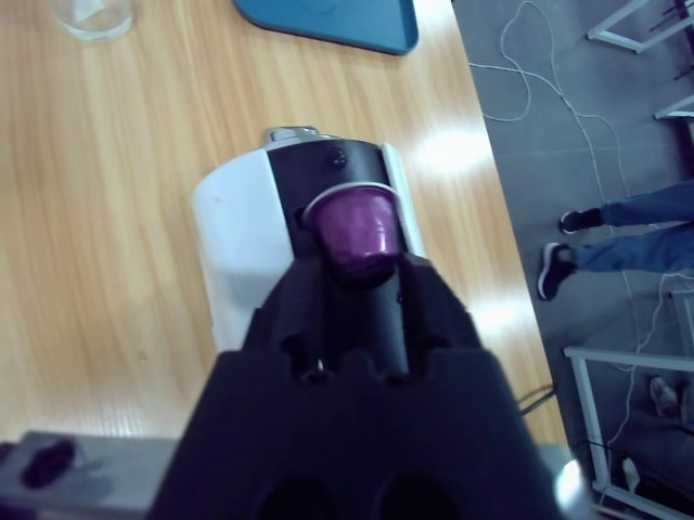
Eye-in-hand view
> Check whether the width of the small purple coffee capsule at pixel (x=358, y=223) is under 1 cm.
nope
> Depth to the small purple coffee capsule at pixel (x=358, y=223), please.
It's roughly 11.5 cm from the lens.
